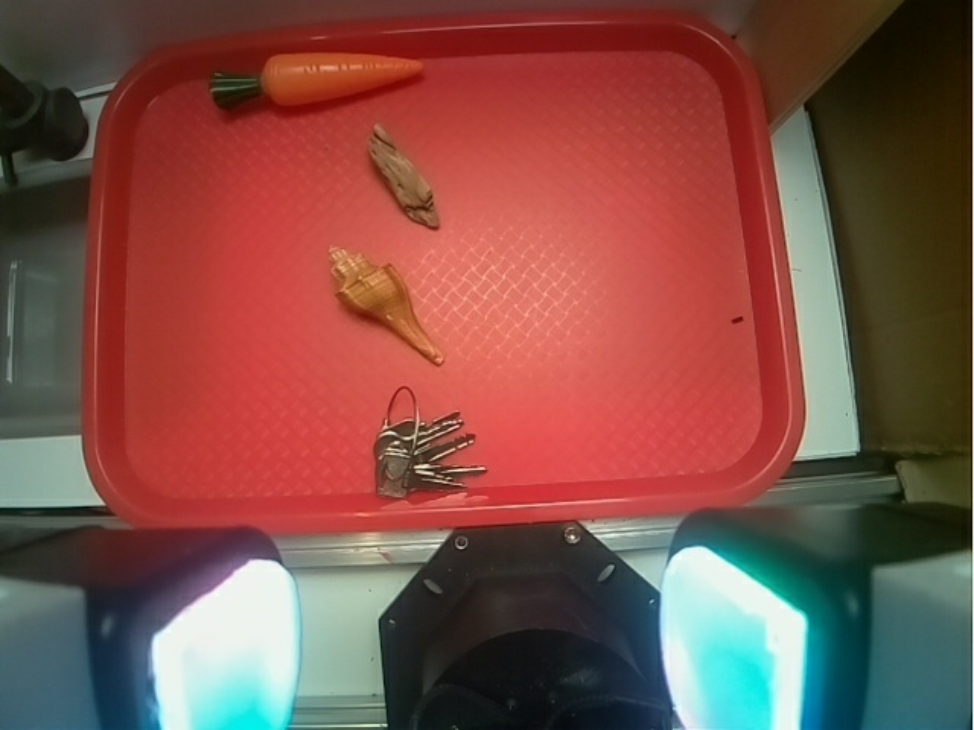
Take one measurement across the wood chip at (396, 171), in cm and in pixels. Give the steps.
Physical size ≈ 6.6 cm
Edge pixels: (371, 135), (437, 228)
Size in the image = √((437 - 371)² + (228 - 135)²) = 114 px
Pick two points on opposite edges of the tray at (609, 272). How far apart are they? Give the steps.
Physical size ≈ 41.5 cm
Edge pixels: (85, 294), (784, 253)
Size in the image = √((784 - 85)² + (294 - 253)²) = 700 px
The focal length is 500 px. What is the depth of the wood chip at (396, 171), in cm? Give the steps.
Distance = focal length · physical size / size in the image = 500 · 6.6 / 114 = 28.9 cm
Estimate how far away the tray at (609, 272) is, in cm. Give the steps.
Distance = focal length · physical size / size in the image = 500 · 41.5 / 700 = 29.6 cm
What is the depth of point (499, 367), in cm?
29.1
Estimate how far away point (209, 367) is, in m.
0.29
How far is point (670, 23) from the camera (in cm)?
29.9
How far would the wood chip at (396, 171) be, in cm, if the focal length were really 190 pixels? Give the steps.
Distance = focal length · physical size / size in the image = 190 · 6.6 / 114 = 11.0 cm
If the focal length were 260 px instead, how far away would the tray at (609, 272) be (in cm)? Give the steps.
Distance = focal length · physical size / size in the image = 260 · 41.5 / 700 = 15.4 cm
